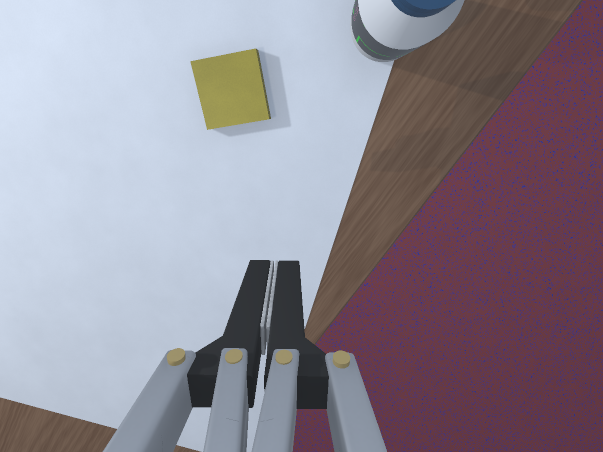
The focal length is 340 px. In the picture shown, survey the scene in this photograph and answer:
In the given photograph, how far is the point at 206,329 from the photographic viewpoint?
30.8 centimetres

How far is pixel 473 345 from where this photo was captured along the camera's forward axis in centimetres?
137.1

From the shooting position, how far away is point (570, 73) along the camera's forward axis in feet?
3.264

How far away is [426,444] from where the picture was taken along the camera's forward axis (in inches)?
62.26

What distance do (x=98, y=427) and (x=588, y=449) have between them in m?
2.011

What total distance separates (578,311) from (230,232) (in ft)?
4.992

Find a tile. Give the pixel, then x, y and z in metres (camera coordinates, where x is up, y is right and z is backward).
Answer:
(231, 89), at (0.093, -0.047, -0.224)

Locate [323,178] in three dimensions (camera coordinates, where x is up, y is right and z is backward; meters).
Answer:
(0.036, 0.016, -0.250)

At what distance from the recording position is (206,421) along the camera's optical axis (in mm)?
350

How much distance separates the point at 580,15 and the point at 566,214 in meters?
0.612

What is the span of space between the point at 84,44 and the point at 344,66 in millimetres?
180

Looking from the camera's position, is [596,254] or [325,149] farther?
[596,254]

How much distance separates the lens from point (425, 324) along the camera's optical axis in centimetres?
135.3

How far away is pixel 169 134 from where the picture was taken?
24.7cm

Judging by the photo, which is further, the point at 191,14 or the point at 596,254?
the point at 596,254

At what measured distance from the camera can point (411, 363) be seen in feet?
4.677

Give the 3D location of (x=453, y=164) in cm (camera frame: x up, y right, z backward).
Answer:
(4.5, 10.9, -24.0)
